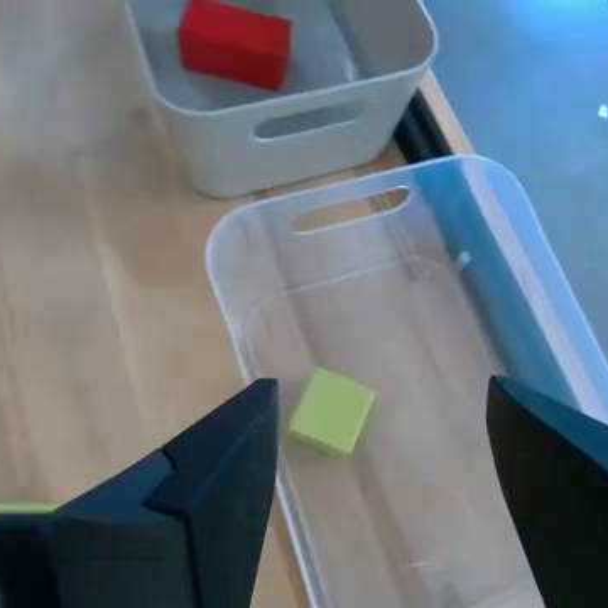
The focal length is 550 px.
The yellow-green block at column 336, row 399 is the target. Which way does the red block at column 232, row 39 have to move in the image to reach it, right or left? Answer: right
Is the yellow-green block at column 336, row 399 too wide for the jaws at an opening of 7 cm? Answer: no
From the yellow-green block at column 336, row 399, which vertical direction in the image leads to the red block at column 232, row 39? Say up or down. Answer: up
As the camera sees it, how much left or right, up or down, and forward or back does the white bin at column 257, row 137 need to travel to get to the yellow-green block at column 336, row 399? Answer: 3.8 cm to the right, 12.5 cm down and 0.8 cm back
